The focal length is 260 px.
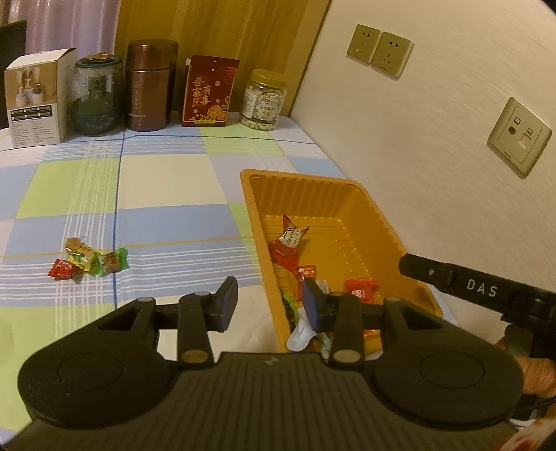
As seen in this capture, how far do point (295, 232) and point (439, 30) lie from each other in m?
0.436

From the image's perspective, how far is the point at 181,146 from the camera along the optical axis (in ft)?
1.573

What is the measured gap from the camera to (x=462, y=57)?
0.270 m

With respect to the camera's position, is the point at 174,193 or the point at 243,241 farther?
the point at 174,193

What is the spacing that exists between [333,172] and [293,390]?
0.541 metres

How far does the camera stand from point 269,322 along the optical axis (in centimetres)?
27.3

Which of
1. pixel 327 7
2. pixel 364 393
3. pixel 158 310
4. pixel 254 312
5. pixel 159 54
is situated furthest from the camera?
pixel 327 7

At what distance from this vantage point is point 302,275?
0.307 meters

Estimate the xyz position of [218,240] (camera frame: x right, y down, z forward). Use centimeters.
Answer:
(-6.9, 2.7, 34.0)

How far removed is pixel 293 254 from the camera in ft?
1.079

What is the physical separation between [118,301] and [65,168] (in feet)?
0.940

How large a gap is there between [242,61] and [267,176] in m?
0.389

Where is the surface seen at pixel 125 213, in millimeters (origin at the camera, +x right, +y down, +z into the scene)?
(-205, -9, 326)

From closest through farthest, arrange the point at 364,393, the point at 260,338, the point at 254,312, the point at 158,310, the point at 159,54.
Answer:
1. the point at 364,393
2. the point at 158,310
3. the point at 260,338
4. the point at 254,312
5. the point at 159,54

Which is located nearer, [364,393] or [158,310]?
[364,393]

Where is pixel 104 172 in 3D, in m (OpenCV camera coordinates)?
(-0.282, -0.081, 0.372)

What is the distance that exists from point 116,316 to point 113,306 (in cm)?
20.1

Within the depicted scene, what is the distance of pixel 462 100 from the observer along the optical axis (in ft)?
0.966

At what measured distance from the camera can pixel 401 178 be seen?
434 mm

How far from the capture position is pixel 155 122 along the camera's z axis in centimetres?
48.6

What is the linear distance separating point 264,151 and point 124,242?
0.351 metres

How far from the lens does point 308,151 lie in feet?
1.969

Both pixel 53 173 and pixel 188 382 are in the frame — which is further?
pixel 53 173
